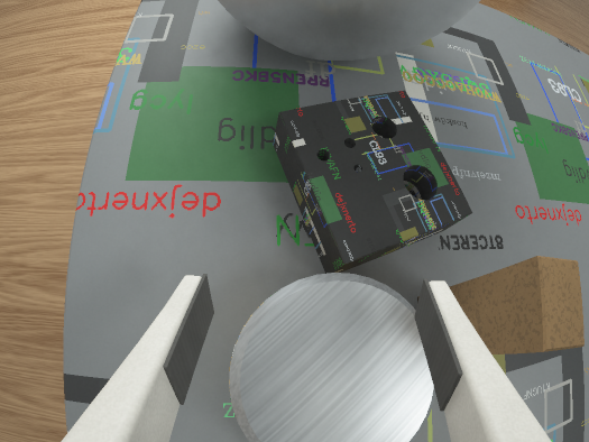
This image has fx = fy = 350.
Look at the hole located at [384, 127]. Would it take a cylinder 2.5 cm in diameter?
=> No.
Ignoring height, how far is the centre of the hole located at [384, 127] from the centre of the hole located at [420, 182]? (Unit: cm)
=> Roughly 3.4 cm.
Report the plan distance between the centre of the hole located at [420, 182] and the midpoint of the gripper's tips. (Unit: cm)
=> Roughly 8.2 cm.
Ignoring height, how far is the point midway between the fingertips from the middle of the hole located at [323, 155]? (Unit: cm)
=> Roughly 6.8 cm.
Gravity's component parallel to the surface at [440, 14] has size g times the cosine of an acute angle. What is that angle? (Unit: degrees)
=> Roughly 8°.
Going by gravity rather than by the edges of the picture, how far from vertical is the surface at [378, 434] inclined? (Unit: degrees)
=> Roughly 90°.
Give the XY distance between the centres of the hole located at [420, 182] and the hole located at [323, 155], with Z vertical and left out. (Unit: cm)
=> Roughly 4.9 cm.
